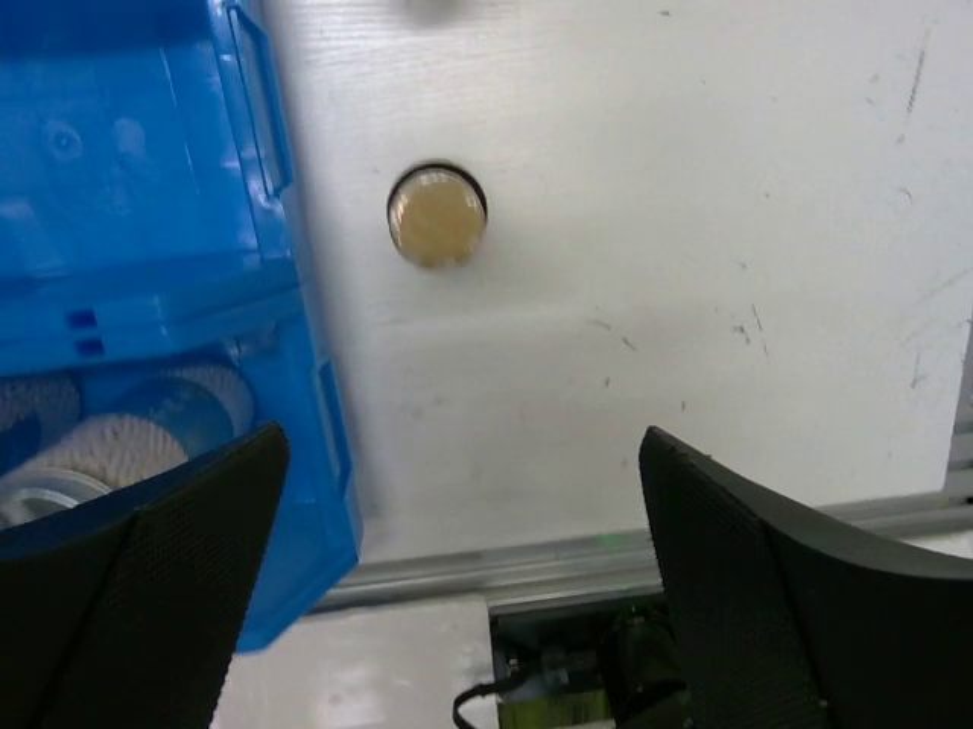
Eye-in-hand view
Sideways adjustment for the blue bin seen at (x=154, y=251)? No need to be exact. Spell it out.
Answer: One hundred seventy millimetres left
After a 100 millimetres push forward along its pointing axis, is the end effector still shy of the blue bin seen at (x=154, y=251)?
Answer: Yep
